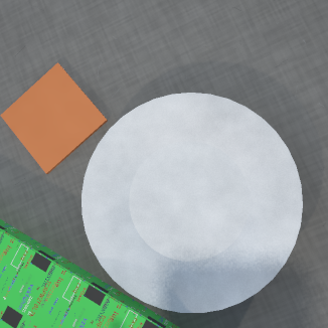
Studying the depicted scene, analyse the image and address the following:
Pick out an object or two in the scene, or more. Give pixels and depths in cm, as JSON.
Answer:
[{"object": "tile", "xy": [53, 118], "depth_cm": 36.1}, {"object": "book", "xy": [16, 301], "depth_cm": 32.3}, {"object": "plate", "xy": [191, 202], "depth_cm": 33.6}]

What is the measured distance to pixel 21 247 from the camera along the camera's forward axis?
32.8 centimetres

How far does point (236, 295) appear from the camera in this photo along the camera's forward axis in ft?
1.025

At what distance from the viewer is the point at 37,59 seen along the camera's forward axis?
374 millimetres

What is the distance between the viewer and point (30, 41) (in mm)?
377

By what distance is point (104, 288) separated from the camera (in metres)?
0.324

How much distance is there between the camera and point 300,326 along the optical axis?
318mm

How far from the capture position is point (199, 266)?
1.073 feet
